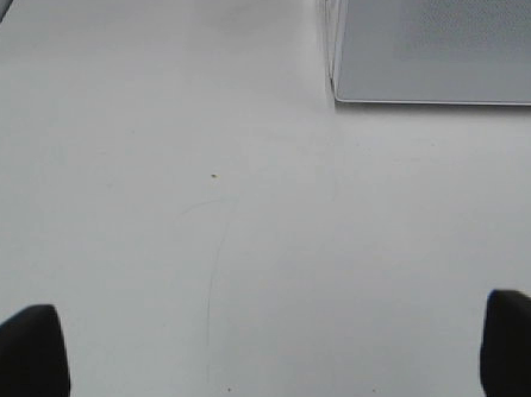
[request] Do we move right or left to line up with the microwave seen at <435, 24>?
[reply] Right
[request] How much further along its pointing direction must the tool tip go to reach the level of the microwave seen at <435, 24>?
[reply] 38.2 cm
